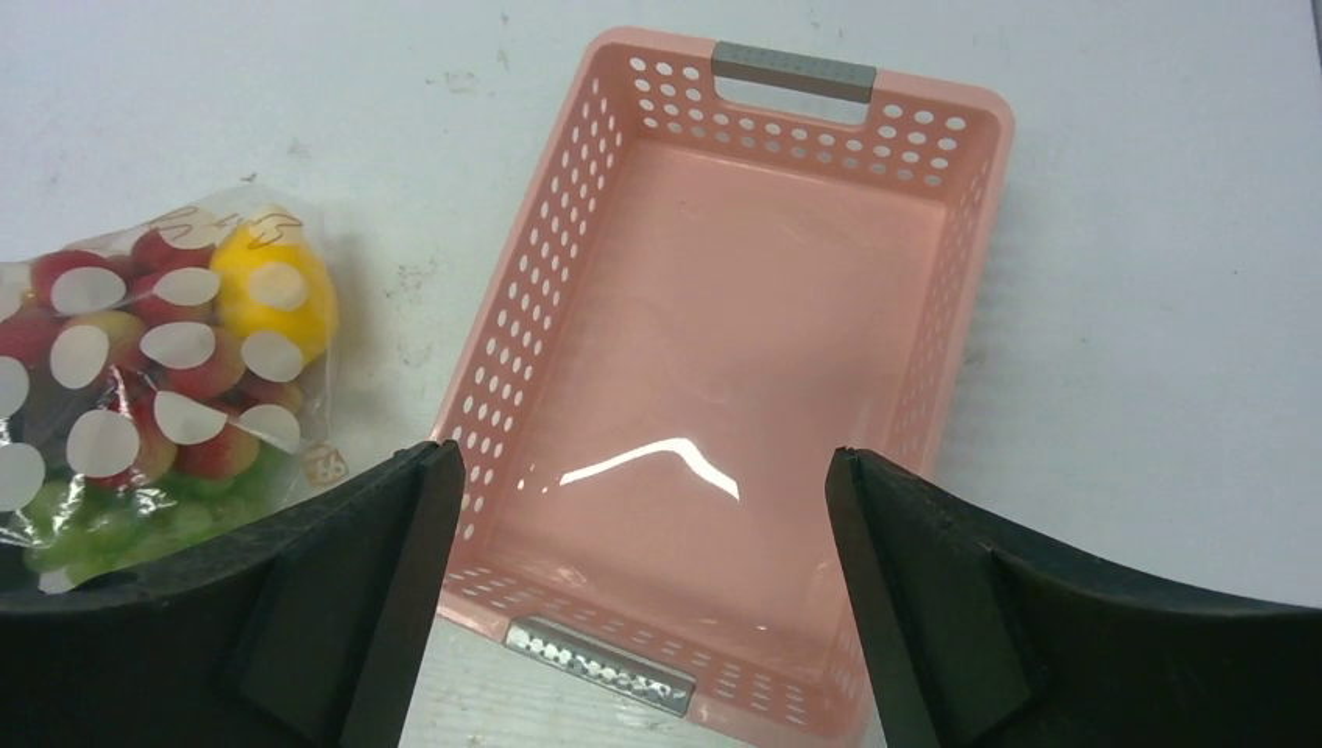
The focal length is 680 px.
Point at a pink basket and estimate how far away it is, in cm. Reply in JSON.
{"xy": [727, 307], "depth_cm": 38.5}
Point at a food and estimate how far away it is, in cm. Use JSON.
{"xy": [162, 338], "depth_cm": 31.1}
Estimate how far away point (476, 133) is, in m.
0.44
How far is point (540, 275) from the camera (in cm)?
35.2
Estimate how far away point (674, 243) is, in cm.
39.9
